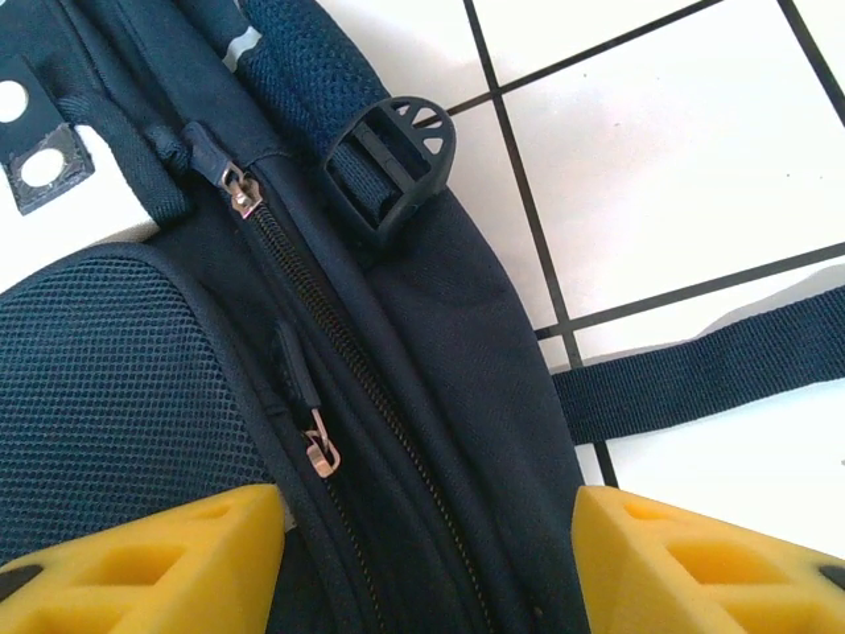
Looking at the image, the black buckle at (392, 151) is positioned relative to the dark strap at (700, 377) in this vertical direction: up.
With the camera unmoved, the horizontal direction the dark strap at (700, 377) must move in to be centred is left.
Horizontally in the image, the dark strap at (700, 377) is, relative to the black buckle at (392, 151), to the right.
